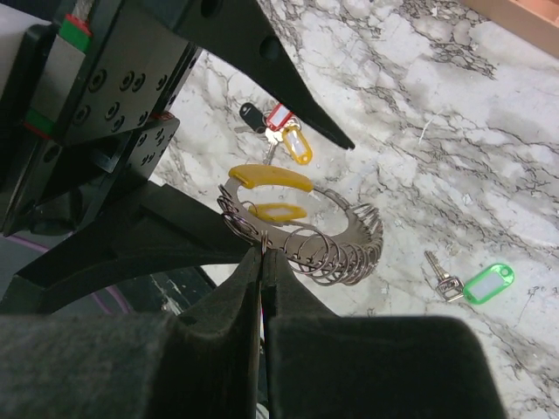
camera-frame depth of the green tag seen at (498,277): 319 millimetres
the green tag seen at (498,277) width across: 23 millimetres
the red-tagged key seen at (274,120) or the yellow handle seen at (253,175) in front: the yellow handle
